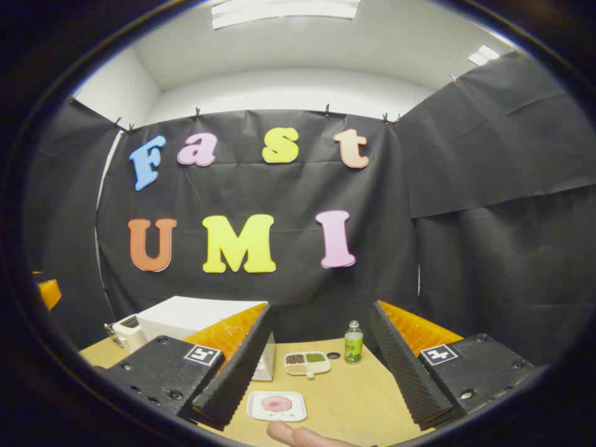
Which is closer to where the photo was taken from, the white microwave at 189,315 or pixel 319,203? It's the white microwave at 189,315.
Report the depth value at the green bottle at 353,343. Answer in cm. 50.5 centimeters or so.
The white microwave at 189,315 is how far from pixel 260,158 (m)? Best guess: 0.833 meters.
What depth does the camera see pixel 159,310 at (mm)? I'd say 501 millimeters.
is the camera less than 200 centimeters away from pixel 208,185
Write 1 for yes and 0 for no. 1
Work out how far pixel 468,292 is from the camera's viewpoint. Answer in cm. Its depth is about 54.1 centimeters.
